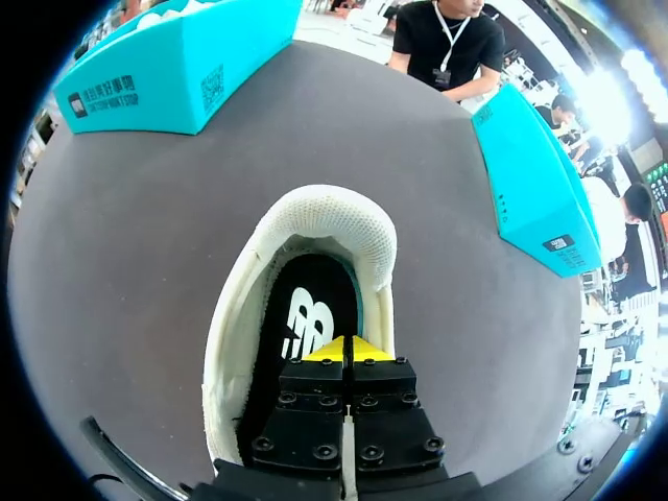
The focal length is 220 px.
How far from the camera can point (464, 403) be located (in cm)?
18.8

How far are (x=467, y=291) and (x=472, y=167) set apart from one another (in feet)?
0.68

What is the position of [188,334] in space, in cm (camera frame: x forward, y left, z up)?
(12.8, 12.3, -6.0)

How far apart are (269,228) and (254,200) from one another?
0.11 meters

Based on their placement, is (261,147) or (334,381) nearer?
(334,381)

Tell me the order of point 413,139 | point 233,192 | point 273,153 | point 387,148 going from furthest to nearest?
point 413,139 → point 387,148 → point 273,153 → point 233,192

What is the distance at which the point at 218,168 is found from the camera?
167mm

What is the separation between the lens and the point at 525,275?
11.11 inches

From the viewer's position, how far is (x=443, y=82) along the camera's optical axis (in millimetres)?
710

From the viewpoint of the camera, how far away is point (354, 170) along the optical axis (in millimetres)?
213

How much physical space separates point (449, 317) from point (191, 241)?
252 millimetres

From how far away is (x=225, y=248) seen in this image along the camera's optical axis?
0.15 metres

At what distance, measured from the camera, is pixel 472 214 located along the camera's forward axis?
261mm

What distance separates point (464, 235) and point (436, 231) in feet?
0.16

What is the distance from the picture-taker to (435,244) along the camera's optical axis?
0.731 feet

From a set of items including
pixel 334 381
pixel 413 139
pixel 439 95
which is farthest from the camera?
pixel 439 95

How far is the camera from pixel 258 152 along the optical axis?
184mm

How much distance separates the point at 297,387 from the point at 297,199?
7.1 centimetres

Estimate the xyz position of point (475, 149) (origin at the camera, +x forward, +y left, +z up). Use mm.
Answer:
(319, -231, 196)

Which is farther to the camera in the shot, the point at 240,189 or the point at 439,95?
the point at 439,95

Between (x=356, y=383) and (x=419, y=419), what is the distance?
0.03 m

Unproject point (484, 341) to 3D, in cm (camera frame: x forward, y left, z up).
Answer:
(21.7, -16.6, -10.4)

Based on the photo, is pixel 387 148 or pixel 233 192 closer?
pixel 233 192
